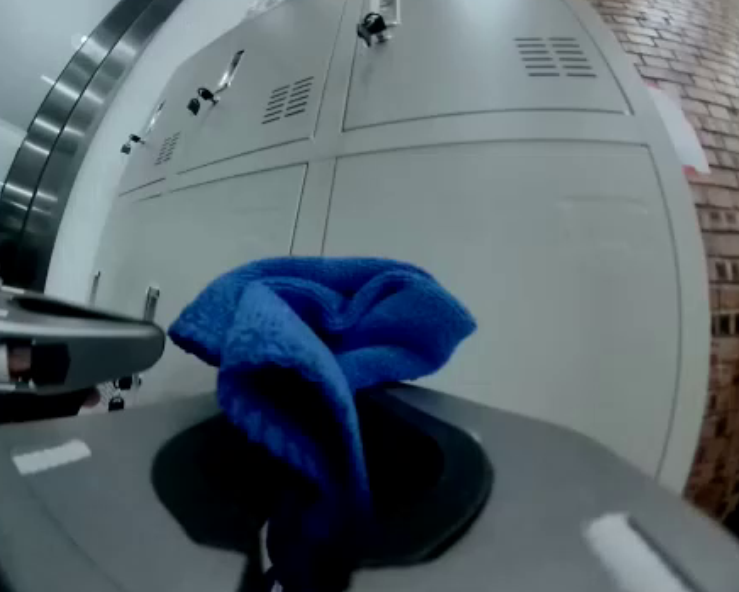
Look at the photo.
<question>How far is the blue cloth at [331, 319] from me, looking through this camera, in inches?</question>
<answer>roughly 3.9 inches</answer>
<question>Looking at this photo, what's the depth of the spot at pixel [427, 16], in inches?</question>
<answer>roughly 7.3 inches</answer>
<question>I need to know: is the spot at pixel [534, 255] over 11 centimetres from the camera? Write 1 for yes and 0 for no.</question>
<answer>1</answer>
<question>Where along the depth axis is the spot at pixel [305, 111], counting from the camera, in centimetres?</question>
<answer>roughly 22.8 centimetres</answer>
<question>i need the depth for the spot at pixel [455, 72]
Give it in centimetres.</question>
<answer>roughly 17.3 centimetres</answer>
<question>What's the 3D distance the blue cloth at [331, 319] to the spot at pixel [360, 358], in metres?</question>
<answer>roughly 0.018 metres</answer>
